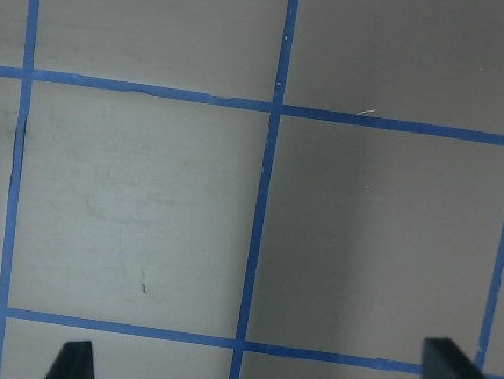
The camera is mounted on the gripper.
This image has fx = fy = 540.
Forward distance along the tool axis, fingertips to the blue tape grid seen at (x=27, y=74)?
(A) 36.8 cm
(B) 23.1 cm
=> A
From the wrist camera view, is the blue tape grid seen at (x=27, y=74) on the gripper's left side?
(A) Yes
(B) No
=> A
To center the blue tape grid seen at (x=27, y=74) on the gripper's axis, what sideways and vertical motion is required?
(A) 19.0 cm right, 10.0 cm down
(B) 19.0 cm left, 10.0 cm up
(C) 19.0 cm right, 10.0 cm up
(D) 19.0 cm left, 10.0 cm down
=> B
